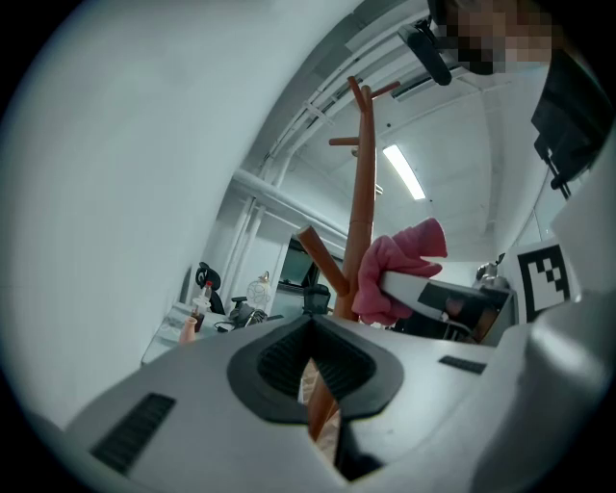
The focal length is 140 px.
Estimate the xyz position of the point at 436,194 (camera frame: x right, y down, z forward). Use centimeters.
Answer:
(259.1, -105.1, 226.9)

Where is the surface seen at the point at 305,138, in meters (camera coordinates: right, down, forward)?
(-0.029, -1.290, 1.481)

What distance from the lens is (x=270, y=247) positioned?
6.662ft

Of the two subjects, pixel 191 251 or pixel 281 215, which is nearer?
pixel 191 251

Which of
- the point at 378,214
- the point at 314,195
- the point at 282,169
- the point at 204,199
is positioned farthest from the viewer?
the point at 378,214

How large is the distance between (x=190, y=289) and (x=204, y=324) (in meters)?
0.68

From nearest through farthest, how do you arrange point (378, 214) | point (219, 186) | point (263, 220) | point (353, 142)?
point (353, 142), point (219, 186), point (263, 220), point (378, 214)

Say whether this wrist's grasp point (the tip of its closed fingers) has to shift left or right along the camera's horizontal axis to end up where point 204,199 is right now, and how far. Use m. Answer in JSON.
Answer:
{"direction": "left", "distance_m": 0.608}

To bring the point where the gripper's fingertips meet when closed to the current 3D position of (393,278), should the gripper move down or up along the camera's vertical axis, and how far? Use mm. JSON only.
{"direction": "up", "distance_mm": 22}

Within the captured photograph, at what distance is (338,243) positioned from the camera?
2.81 metres

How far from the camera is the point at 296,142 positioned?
1.56 metres

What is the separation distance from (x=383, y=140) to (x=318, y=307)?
108.37 inches

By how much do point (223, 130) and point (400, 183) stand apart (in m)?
2.92

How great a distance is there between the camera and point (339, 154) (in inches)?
84.12

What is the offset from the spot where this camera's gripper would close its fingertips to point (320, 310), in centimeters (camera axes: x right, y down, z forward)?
(20.1, 97.5, 211.2)

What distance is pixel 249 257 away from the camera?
1.85 meters

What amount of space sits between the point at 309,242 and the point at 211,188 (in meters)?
0.93

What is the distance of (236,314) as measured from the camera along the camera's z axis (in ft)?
2.58

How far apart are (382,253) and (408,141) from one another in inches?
98.18

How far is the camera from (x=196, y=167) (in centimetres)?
37.2

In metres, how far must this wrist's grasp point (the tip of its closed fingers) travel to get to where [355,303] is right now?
0.05

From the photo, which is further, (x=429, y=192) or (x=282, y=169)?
(x=429, y=192)

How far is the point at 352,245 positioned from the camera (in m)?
0.18

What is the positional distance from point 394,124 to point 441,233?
7.697 ft

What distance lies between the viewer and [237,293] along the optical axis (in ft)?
5.66

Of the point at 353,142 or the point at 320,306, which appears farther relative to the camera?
the point at 320,306

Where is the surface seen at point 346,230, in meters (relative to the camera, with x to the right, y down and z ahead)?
(0.615, -0.265, 2.292)
